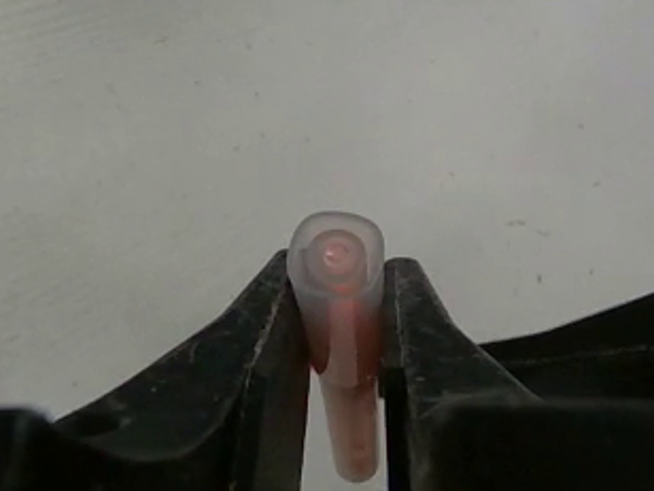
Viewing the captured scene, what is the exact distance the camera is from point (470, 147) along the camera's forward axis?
1.429 feet

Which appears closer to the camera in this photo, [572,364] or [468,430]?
[468,430]

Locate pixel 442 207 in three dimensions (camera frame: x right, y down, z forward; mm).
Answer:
(59, -20, 422)

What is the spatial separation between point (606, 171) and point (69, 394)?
356 mm

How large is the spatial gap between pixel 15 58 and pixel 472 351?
9.46 inches

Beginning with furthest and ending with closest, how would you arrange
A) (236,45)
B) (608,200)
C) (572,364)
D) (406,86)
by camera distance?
(608,200) > (406,86) > (236,45) > (572,364)

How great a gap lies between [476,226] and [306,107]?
12.3 cm

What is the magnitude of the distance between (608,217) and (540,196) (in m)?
0.07

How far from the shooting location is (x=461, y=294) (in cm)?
42.9

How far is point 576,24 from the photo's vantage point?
1.637ft

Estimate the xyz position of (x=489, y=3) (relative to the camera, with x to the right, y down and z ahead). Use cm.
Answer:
(9.0, -13.4, 44.8)

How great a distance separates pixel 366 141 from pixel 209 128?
0.08 metres

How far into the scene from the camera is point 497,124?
450 mm

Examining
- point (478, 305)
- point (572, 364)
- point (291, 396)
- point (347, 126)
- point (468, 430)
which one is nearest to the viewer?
point (468, 430)

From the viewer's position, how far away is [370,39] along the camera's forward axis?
1.286 feet

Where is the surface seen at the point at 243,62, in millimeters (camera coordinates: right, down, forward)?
(-35, -77, 347)

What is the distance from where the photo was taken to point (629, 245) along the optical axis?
0.53 m

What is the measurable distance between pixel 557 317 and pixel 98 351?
27.7cm

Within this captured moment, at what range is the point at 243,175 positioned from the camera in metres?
0.35

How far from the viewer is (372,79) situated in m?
0.39

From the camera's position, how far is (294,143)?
1.194 feet

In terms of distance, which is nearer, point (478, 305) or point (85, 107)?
point (85, 107)

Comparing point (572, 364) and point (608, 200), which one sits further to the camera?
point (608, 200)
